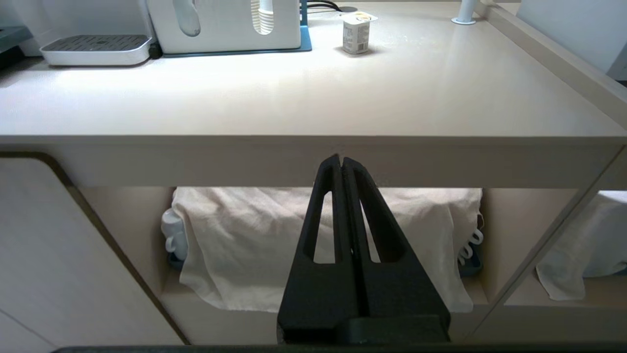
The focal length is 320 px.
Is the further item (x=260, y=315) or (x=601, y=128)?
(x=260, y=315)

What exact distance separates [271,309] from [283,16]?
64.2 cm

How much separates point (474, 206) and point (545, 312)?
341mm

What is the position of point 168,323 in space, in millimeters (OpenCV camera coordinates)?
(-382, 375, 824)

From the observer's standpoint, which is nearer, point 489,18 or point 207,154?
point 207,154

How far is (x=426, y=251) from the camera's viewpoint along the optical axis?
28.72 inches

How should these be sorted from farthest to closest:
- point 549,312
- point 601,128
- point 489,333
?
point 489,333, point 549,312, point 601,128

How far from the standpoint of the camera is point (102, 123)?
0.449 m

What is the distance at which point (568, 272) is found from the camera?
0.765m

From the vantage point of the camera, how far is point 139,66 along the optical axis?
596 millimetres

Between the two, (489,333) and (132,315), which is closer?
(132,315)

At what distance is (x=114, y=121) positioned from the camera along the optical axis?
1.487 feet

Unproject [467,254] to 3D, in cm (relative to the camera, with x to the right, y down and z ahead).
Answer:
(37.5, 18.3, 77.9)

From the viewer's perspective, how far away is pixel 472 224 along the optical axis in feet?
2.405

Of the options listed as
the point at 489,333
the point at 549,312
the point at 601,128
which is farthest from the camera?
the point at 489,333

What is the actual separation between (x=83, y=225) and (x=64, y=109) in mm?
202

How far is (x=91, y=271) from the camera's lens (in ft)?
2.151

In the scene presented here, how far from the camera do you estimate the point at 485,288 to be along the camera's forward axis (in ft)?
2.552

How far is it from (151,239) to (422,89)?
0.658m

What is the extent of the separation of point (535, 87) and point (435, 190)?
0.284 meters

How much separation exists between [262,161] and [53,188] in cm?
33.6

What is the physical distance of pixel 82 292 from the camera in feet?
2.364

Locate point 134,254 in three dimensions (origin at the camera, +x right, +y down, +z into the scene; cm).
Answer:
(-38.4, 15.9, 67.2)
